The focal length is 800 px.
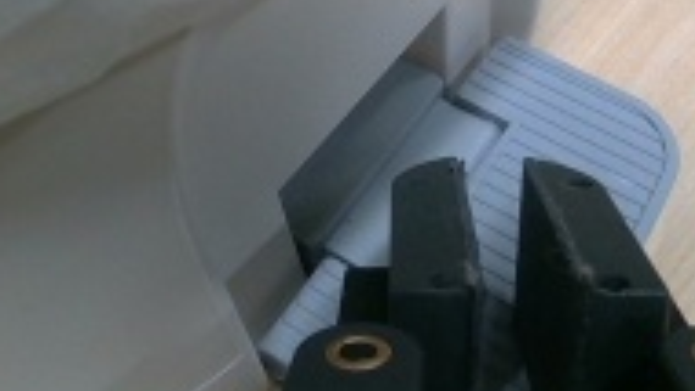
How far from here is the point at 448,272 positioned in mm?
76

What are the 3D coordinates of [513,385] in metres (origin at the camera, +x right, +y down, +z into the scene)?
(0.020, 0.023, 0.096)

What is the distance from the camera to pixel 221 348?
0.085m

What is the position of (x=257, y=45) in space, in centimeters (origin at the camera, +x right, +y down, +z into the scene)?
(-0.8, -1.3, 7.0)

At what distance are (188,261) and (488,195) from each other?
5.0 centimetres

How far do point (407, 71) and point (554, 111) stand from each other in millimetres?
23

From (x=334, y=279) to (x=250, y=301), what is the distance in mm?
14

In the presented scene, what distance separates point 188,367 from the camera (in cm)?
8.3

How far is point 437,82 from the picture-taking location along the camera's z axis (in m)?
0.116

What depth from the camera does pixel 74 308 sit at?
0.068 metres

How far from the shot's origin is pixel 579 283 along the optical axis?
7.1 cm

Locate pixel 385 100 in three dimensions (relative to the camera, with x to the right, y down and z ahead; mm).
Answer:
(5, -13, 108)

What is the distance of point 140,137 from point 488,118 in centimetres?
6.8

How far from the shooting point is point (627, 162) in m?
0.110

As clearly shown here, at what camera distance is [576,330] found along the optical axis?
2.81 inches

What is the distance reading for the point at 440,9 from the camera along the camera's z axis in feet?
0.328
